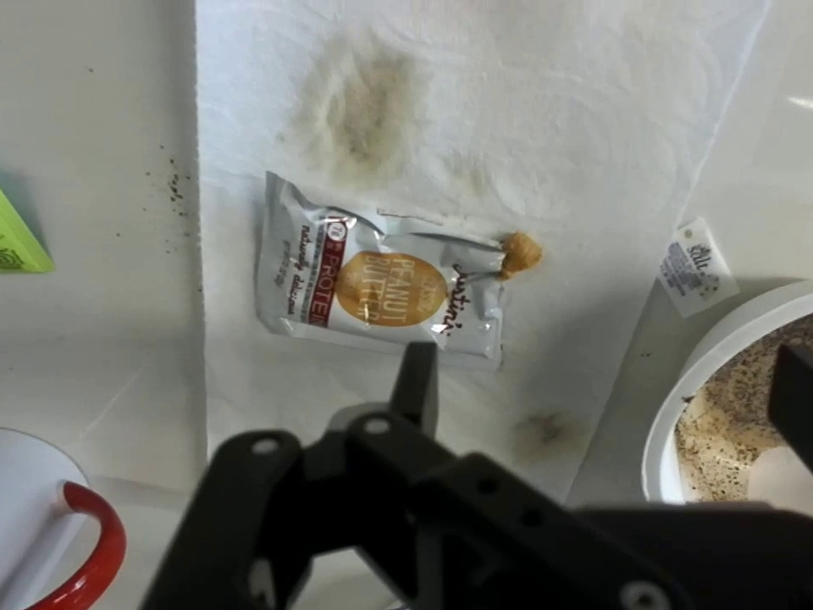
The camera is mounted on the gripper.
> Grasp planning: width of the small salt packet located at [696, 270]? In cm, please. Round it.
3 centimeters
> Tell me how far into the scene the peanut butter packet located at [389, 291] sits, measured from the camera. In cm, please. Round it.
25 centimeters
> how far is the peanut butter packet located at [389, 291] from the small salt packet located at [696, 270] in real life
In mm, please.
126 millimeters
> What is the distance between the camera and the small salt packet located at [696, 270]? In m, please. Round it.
0.25 meters
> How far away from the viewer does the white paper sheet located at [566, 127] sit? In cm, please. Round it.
23 centimeters
